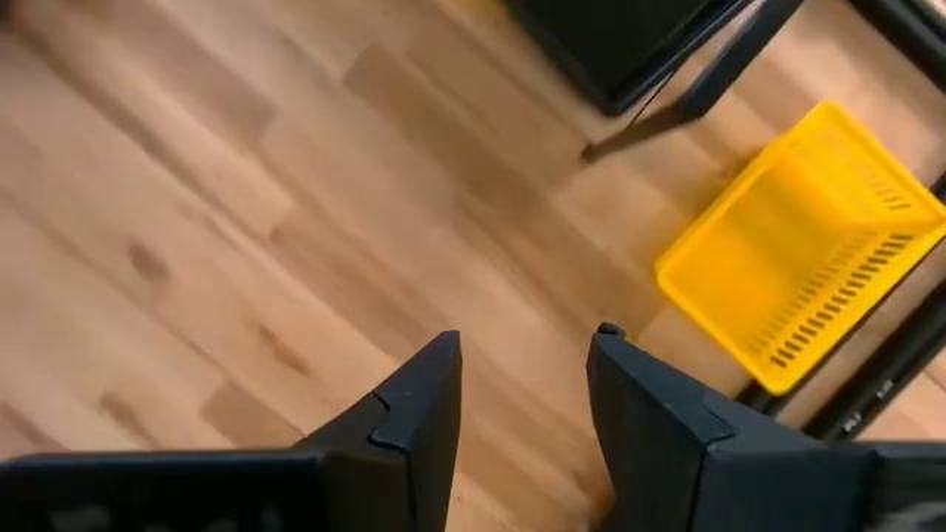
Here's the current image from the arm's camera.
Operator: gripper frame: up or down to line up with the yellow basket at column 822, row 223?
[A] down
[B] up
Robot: [A] down
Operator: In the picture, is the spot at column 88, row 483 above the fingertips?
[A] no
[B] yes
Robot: [A] no
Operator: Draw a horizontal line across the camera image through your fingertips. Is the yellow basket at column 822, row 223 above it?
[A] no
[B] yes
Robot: [B] yes
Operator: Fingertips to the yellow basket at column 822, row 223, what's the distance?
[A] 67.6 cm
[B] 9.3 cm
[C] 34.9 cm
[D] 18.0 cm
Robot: [C] 34.9 cm
